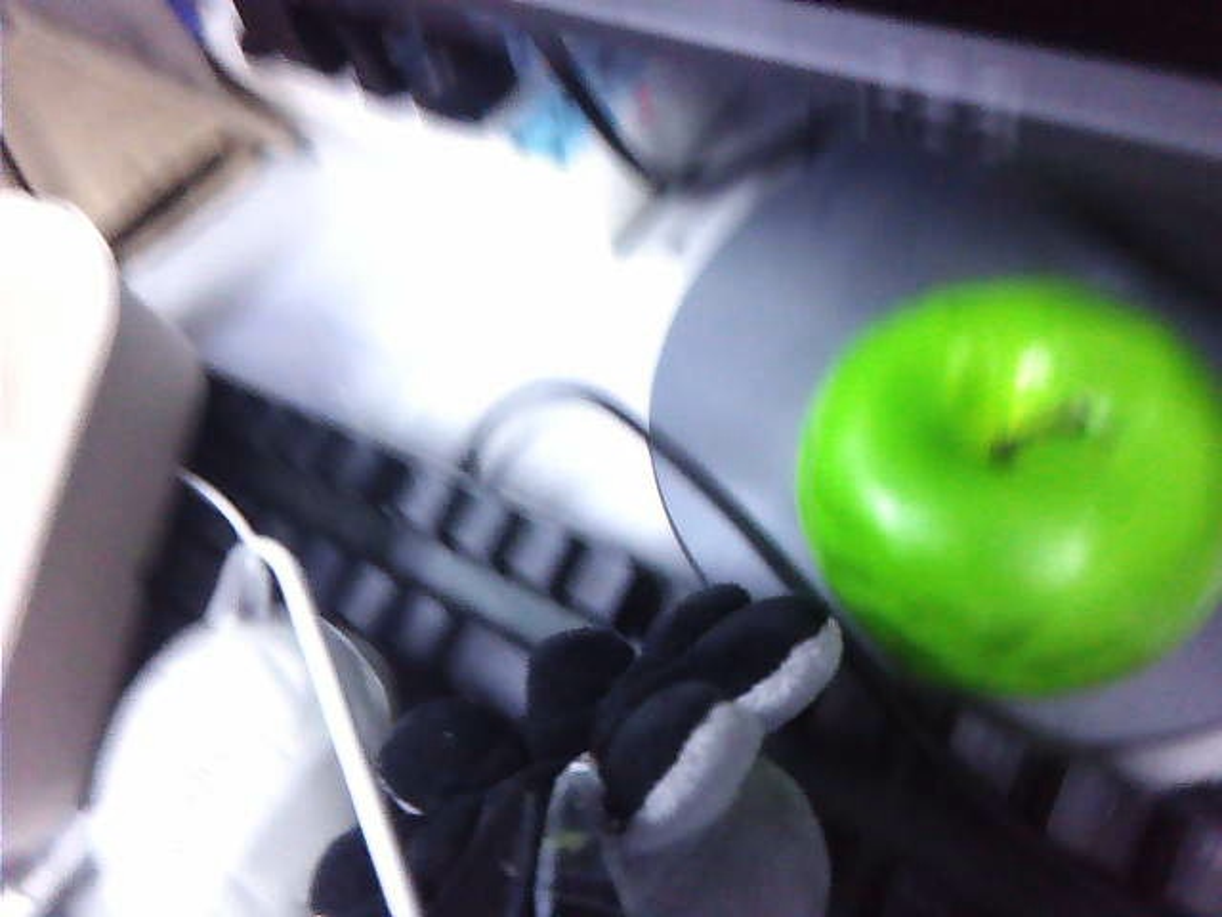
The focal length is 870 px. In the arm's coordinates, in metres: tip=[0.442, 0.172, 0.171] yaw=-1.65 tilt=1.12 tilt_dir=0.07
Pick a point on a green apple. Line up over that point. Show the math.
Green apple: pixel (1012, 453)
Going straight down, the gripper lands at: (757, 901)
Offset right in the image ≈ 0.063 m
Offset up in the image ≈ 0.060 m
Image right, in the arm's axes = (cos(yaw), sin(yaw)) = (cos(-1.65), sin(-1.65)) = (-0.079, -0.997)
Image up, in the arm's axes = (-sin(yaw), cos(yaw)) = (0.997, -0.079)
Move = offset right × image right + offset up × image up = 0.063 × (-0.079, -0.997) + 0.060 × (0.997, -0.079) = (0.055, -0.068) m
New position = tip + move = (0.442, 0.172) + (0.055, -0.068) = (0.497, 0.104) m
Distance to move = √(0.055² + (-0.068)²) = 0.087 m
Lined up before the move (within 0.02 m)? 0.087 ≥ 0.02, so no
